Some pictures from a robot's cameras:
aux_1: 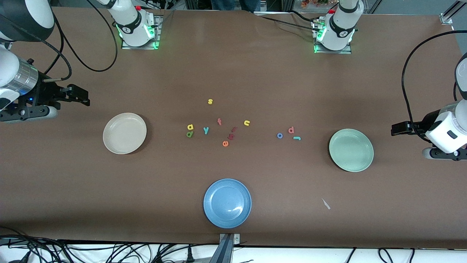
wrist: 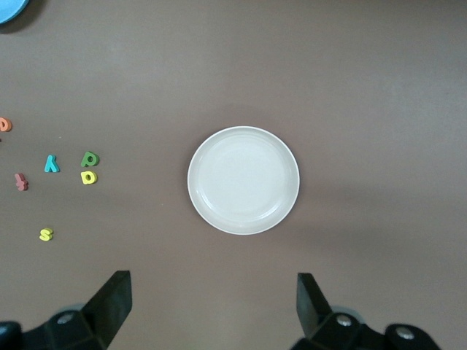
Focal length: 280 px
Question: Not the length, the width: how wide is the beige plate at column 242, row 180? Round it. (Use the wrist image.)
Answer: Approx. 20 centimetres.

